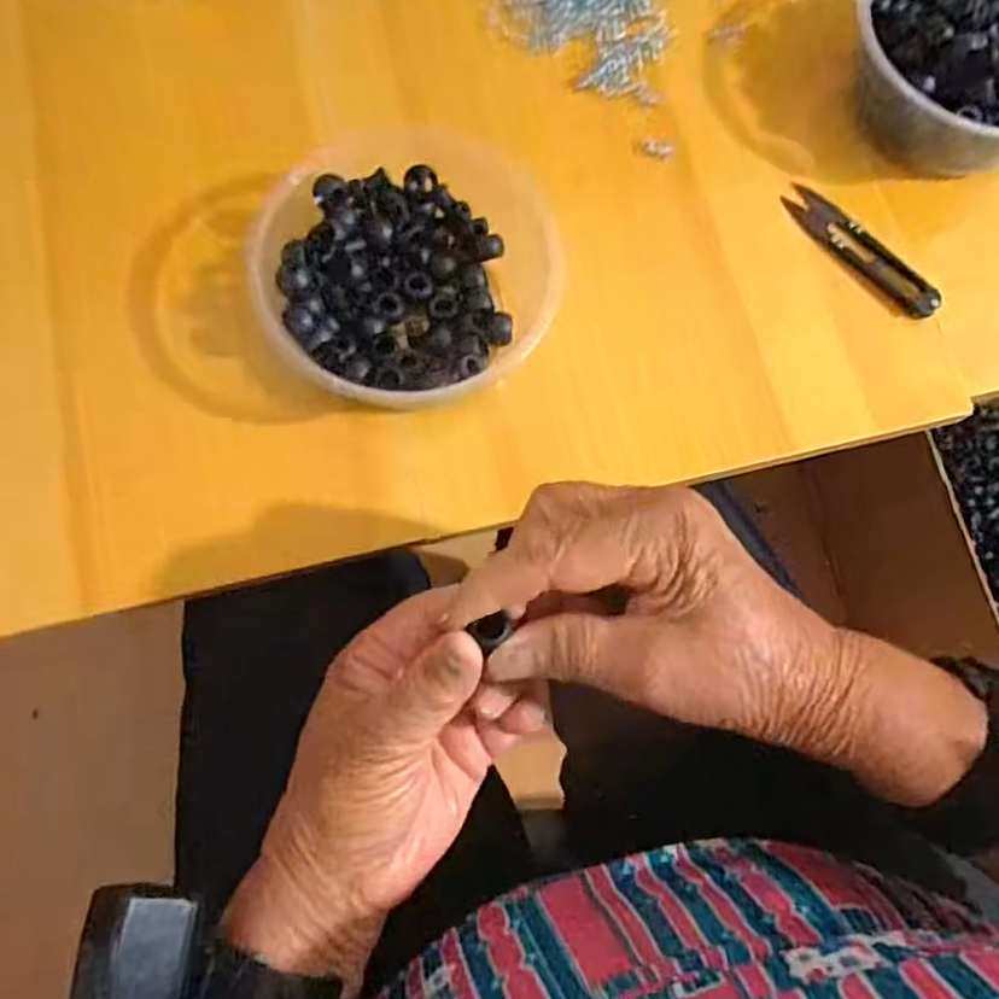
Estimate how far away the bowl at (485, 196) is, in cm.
38.1
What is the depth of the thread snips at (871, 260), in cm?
41.9
